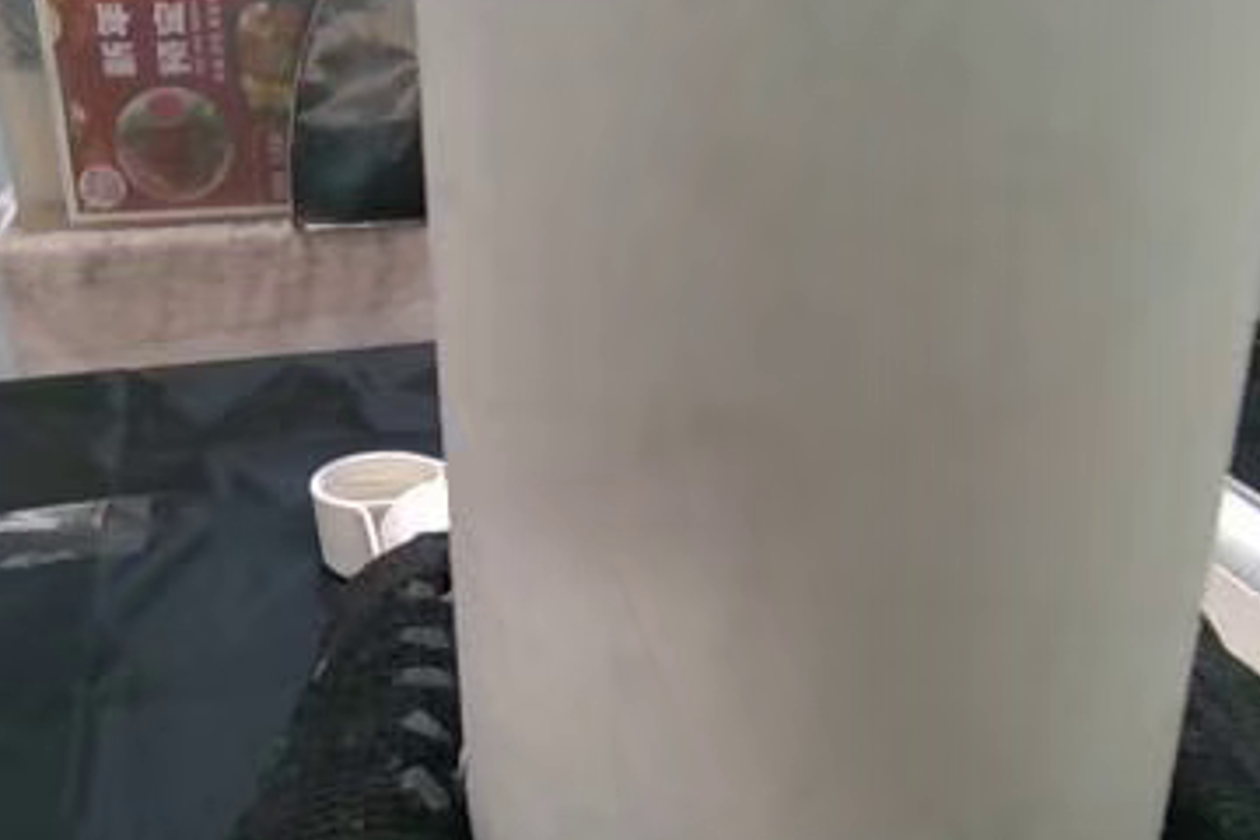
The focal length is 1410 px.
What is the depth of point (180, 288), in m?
1.036
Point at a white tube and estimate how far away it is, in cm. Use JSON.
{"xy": [862, 1], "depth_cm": 5.2}
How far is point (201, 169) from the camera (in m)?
1.037
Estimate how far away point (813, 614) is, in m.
0.053
